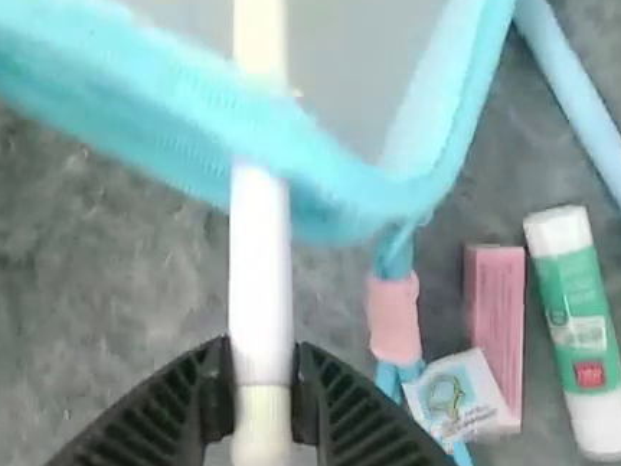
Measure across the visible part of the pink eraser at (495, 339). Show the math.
True span ≈ 1.6 cm
Endpoints: (470, 339), (522, 339)
Span in pixels = 522 - 470 = 52 px
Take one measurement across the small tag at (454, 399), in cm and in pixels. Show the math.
True span ≈ 2.9 cm
Endpoints: (436, 362), (475, 439)
Span in pixels = sqrt((475 - 436)^2 + (439 - 362)^2) = 86 px
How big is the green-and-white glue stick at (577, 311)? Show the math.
True span ≈ 8.5 cm
Endpoints: (553, 210), (613, 461)
Span in pixels = sqrt((613 - 553)^2 + (461 - 210)^2) = 258 px
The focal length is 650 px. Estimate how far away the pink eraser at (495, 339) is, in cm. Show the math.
Distance = focal length * true span / span in pixels = 650 * 1.6 / 52 = 20.0 cm
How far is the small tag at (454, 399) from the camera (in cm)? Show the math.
Distance = focal length * true span / span in pixels = 650 * 2.9 / 86 = 21.9 cm
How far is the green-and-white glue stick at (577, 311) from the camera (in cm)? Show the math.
Distance = focal length * true span / span in pixels = 650 * 8.5 / 258 = 21.4 cm
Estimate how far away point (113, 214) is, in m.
0.21
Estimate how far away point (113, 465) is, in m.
0.09
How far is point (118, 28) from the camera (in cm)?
13.4
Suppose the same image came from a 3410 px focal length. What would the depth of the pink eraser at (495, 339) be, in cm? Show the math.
Distance = focal length * true span / span in pixels = 3410 * 1.6 / 52 = 104.9 cm
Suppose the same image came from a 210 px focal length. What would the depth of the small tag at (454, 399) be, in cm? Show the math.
Distance = focal length * true span / span in pixels = 210 * 2.9 / 86 = 7.1 cm
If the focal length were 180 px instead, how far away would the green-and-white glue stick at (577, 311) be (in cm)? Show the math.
Distance = focal length * true span / span in pixels = 180 * 8.5 / 258 = 5.9 cm
